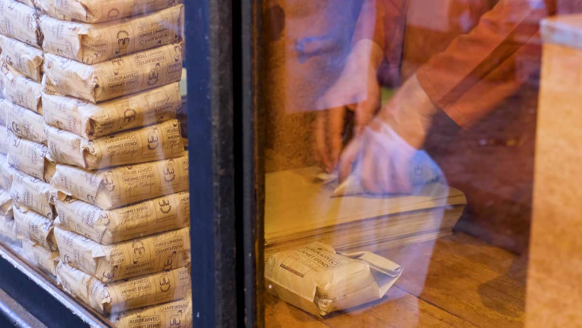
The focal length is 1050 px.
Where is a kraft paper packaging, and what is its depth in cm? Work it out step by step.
Location: (111, 35)
Edges: (43, 43), (180, 26)
Apparent span = √((180 − 43)² + (43 − 26)²) = 138 px
Actual span ≈ 14.8 cm
Depth = focal length × actual span / apparent span = 1050 × 14.8 / 138 = 112.6 cm
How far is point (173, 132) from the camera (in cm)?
113.1
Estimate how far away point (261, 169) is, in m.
1.013
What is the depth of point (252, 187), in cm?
101.3
